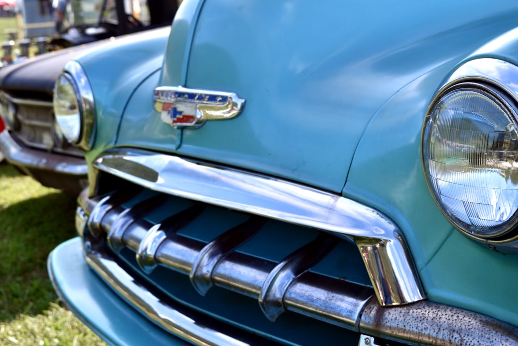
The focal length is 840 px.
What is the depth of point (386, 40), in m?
1.634
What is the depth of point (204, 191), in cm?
166.2
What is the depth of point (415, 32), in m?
1.619
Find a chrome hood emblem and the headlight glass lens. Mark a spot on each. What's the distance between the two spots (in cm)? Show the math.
Chrome hood emblem: pixel (194, 105), depth: about 178.2 cm
Headlight glass lens: pixel (67, 108), depth: about 214.0 cm
Offset across the image: about 35.1 cm
Depth offset = 214.0 - 178.2 = 35.8 cm
Total distance = sqrt(offset across the image^2 + depth offset^2) = sqrt(35.1^2 + 35.8^2) = 50.1 cm
